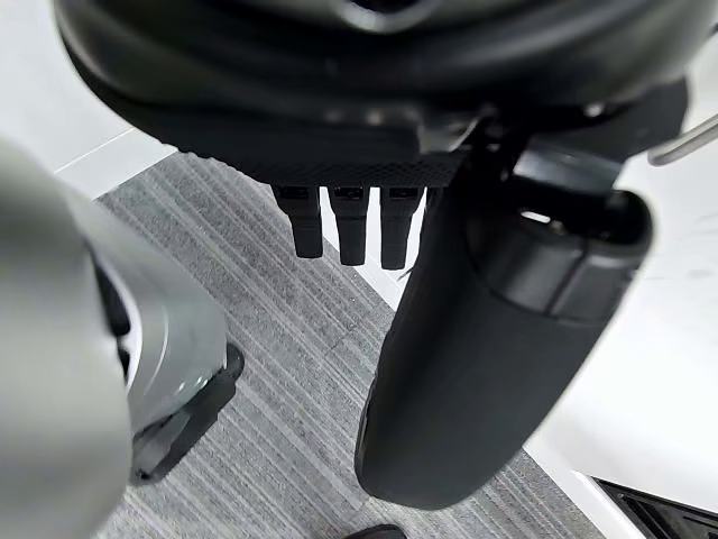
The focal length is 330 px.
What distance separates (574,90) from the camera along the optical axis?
1.80 inches

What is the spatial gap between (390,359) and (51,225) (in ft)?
0.497

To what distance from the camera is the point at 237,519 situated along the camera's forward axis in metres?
0.494

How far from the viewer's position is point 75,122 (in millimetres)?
409

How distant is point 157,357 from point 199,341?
7.7 cm

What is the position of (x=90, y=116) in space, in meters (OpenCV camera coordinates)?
(-0.356, -0.212, 0.417)

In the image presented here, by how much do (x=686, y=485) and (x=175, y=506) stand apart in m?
0.643

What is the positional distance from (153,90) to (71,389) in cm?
9.3

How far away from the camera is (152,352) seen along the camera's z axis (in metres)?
0.165

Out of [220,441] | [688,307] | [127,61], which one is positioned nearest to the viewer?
[127,61]

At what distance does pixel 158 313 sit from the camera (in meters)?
0.178

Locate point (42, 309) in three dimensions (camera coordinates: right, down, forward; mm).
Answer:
(-99, 7, 99)

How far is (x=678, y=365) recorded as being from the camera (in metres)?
0.268

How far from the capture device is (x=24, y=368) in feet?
0.281

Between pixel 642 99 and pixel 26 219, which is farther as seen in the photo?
pixel 26 219

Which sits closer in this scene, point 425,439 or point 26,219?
point 425,439

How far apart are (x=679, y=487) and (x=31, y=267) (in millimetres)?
575

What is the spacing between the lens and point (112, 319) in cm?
13.2

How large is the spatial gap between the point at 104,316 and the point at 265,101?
12.0cm

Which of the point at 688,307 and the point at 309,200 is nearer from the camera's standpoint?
the point at 309,200

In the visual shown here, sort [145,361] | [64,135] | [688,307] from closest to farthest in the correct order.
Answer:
[145,361]
[688,307]
[64,135]

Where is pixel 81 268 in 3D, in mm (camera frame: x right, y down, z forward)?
(-110, -6, 125)

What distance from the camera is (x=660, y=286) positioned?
0.235 m
